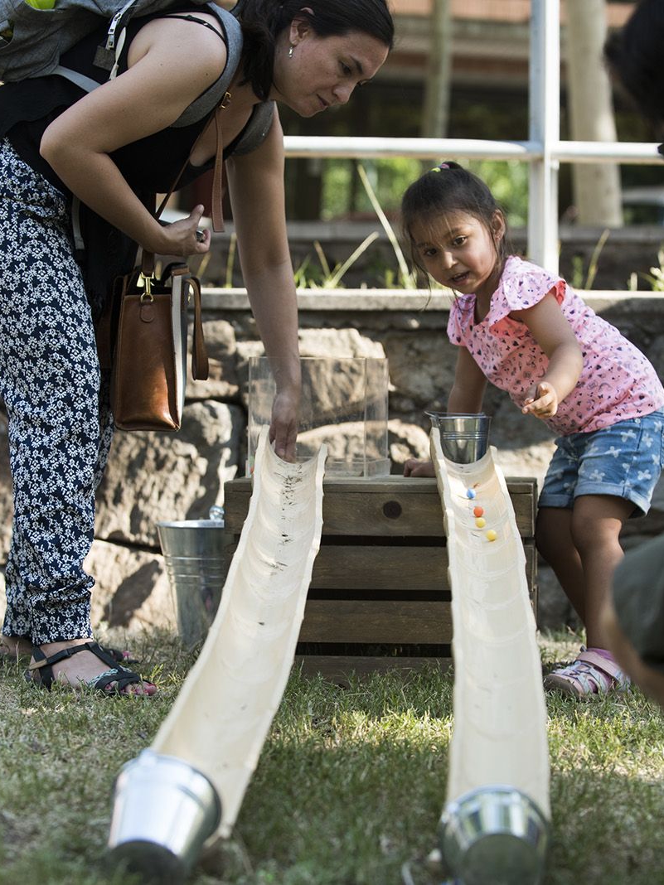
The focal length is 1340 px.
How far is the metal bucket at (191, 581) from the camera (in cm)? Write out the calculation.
Endpoints: (189, 520), (197, 643)
Real size ≈ 34.1 cm
Size in the image = √((197 - 189)² + (643 - 520)²) = 123 px
Distance from the camera = focal length × real size / size in the image = 1340 × 34.1 / 123 = 371.5 cm
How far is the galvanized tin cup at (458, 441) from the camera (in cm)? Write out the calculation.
Endpoints: (431, 425), (489, 425)
Real size ≈ 15.2 cm
Size in the image = 489 - 431 = 58 px
Distance from the camera = focal length × real size / size in the image = 1340 × 15.2 / 58 = 351.2 cm
